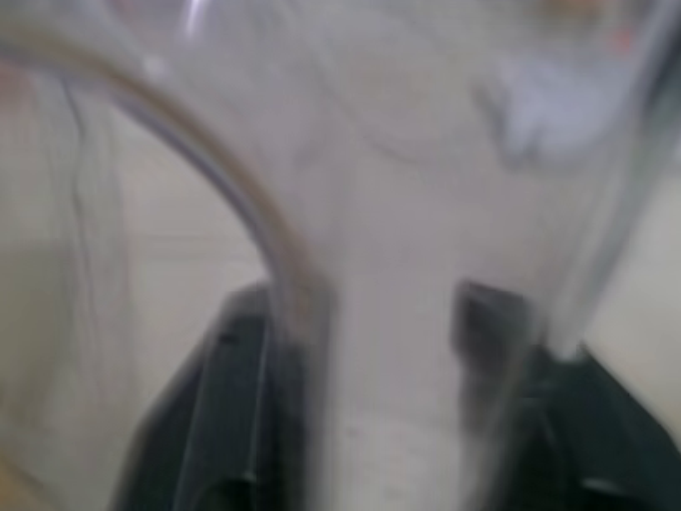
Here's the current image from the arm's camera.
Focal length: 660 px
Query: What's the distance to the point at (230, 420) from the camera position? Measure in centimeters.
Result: Roughly 6.5 centimeters from the viewpoint.
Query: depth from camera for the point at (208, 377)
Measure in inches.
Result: Roughly 2.7 inches from the viewpoint.
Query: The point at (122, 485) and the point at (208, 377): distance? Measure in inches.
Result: I'd say 0.5 inches.
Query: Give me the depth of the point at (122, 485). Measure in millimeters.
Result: 60 millimeters or so.
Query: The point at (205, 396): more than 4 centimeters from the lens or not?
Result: yes
